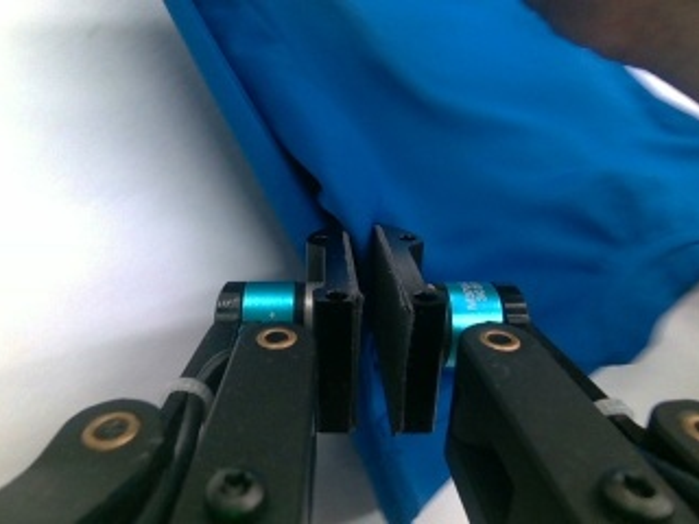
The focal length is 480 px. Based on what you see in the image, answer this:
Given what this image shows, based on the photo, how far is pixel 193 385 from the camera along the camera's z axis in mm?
68

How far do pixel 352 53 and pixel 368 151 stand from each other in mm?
42

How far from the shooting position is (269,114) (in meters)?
0.125

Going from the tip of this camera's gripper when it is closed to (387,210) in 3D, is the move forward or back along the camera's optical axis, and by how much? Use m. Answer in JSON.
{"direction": "forward", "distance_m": 0.032}

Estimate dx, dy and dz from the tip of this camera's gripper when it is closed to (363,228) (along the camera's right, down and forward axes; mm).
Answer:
(1, -11, 8)

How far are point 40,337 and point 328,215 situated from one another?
0.072m

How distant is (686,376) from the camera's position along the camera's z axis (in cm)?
18.5

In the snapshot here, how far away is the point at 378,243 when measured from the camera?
0.107 metres

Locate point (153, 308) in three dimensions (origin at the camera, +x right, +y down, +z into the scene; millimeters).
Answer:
(-47, 11, 110)

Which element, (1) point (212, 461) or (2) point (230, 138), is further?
(2) point (230, 138)

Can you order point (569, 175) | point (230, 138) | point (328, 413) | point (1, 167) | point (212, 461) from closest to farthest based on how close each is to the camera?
point (212, 461), point (328, 413), point (1, 167), point (230, 138), point (569, 175)

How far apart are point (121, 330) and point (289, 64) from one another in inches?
3.42

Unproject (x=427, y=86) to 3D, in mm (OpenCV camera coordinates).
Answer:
(30, -69, 188)

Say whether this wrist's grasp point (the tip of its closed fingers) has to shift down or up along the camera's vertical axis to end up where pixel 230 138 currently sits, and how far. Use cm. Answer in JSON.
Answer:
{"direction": "up", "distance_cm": 4.2}

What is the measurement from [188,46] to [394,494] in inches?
4.77

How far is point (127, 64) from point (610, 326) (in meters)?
0.191

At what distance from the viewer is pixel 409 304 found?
8.2cm

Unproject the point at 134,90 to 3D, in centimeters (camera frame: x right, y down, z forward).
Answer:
(-6.7, -5.4, 14.3)

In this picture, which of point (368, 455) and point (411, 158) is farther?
point (411, 158)

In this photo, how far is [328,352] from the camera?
3.28 inches

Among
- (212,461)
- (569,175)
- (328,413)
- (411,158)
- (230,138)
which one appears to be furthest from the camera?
(569,175)

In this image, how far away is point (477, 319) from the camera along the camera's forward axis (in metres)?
0.087

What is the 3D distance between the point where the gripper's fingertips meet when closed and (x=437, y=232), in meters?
0.060

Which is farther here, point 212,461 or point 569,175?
point 569,175

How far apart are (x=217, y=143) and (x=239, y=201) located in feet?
0.076

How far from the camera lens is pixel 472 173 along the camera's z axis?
7.38 inches

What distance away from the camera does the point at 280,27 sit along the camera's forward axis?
0.485 ft
